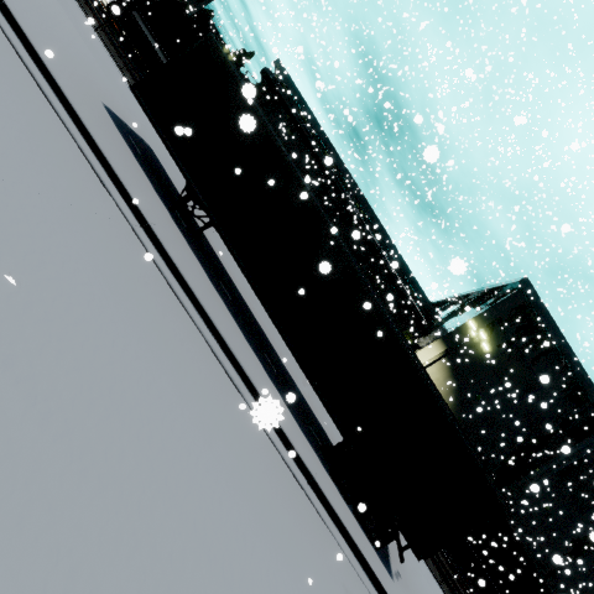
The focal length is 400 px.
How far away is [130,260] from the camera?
26.0 feet

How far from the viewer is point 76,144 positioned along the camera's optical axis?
9.16m

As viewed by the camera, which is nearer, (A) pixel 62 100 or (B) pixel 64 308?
(B) pixel 64 308

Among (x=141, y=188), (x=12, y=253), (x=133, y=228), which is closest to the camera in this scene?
(x=12, y=253)

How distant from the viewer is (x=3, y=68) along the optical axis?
321 inches

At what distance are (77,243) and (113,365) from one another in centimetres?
230

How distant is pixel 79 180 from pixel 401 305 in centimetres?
3470

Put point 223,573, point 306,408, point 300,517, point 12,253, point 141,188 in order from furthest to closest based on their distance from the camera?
point 306,408
point 141,188
point 300,517
point 12,253
point 223,573

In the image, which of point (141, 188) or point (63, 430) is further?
point (141, 188)

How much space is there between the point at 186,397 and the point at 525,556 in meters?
34.0

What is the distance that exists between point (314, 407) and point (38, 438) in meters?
11.0

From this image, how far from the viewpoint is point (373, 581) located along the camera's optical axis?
8803 mm

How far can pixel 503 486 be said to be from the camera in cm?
2662

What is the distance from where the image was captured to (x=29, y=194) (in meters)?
6.17

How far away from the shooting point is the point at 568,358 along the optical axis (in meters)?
27.1

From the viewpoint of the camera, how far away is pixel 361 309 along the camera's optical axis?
10.6 metres

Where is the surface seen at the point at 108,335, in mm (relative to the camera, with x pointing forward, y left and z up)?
(5643, 2531, -565)

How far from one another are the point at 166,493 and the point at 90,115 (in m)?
9.40

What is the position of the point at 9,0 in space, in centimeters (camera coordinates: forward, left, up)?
(999, 621, 640)

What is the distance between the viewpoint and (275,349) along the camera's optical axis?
13650 mm

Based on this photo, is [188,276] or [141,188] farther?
[141,188]

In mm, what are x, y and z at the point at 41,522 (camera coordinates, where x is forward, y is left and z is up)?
(3170, 1986, -1786)

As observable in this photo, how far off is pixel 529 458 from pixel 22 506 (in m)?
33.0
